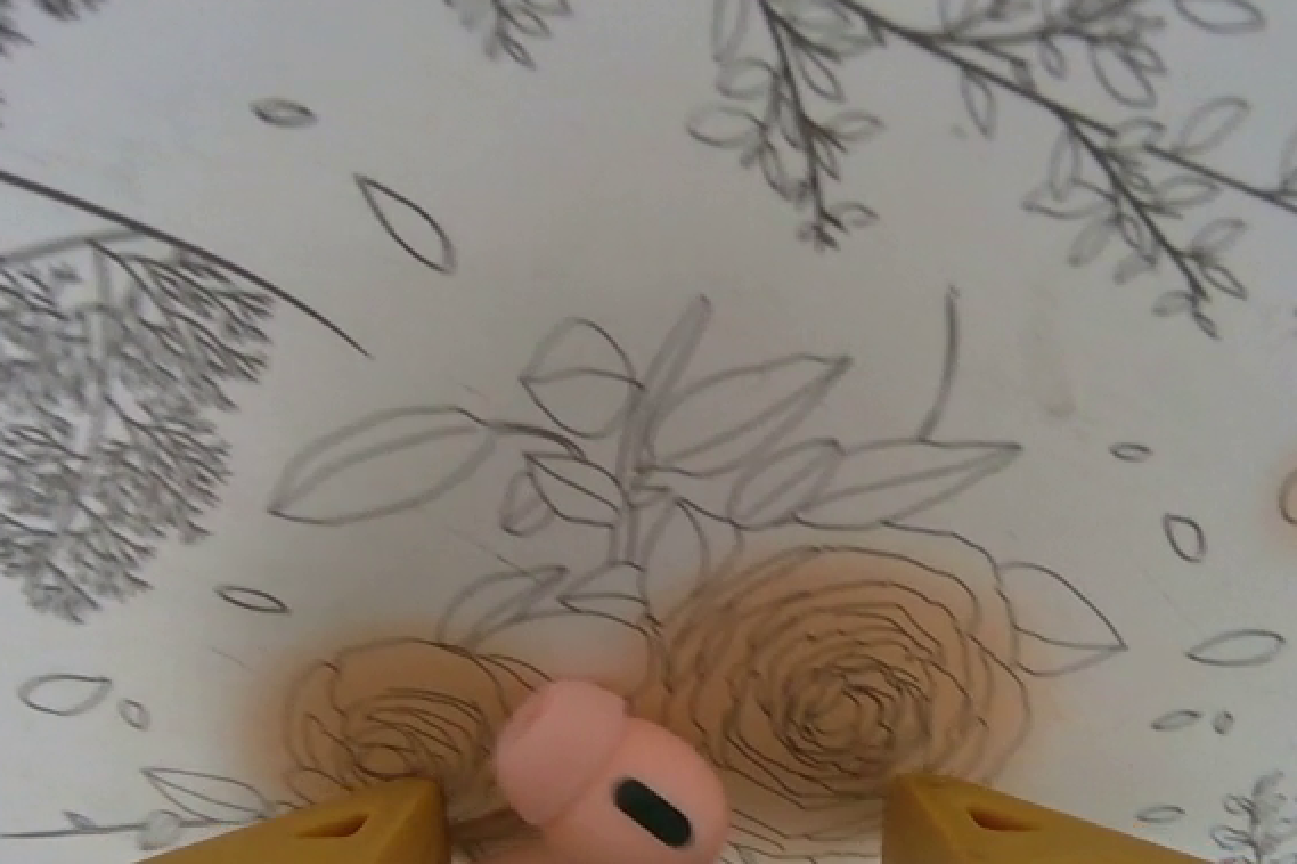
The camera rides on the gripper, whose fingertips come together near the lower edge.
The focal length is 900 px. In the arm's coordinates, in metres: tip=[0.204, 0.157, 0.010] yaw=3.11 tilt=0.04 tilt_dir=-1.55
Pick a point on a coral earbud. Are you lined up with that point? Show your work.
Coral earbud: at (609, 799)
Where the gripper would land: (666, 824)
Gap right in the image: about -0.005 m
Gap up in the image: about 0.013 m
Image right, in the arm's axes = (cos(yaw), sin(yaw)) = (cos(3.11), sin(3.11)) = (-1.000, 0.032)
Image up, in the arm's axes = (-sin(yaw), cos(yaw)) = (-0.032, -1.000)
Move = gap right * image right + gap up * image up = -0.005 * (-1.000, 0.032) + 0.013 * (-0.032, -1.000) = (0.005, -0.013) m
Goal = tip + move = (0.204, 0.157) + (0.005, -0.013) = (0.209, 0.144) m
Length of the move = sqrt(0.005^2 + (-0.013)^2) = 0.014 m
Lined up (within 0.02 m)? 0.014 < 0.02, so yes
